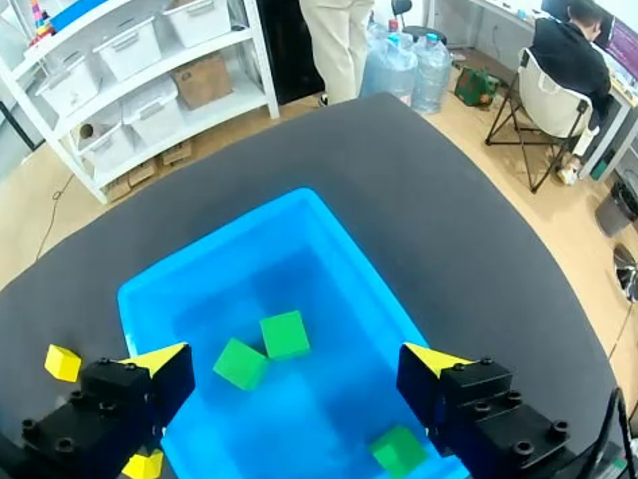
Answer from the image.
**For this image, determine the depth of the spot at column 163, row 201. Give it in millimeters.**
The camera is 312 mm from the spot at column 163, row 201.

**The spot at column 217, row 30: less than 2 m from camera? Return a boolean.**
True

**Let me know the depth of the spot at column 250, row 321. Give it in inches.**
Looks like 9.0 in.

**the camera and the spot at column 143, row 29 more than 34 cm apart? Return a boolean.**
True

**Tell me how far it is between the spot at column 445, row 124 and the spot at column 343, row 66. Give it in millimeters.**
My estimate is 698 mm.

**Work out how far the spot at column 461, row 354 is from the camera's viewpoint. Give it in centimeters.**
20.5 cm from the camera.

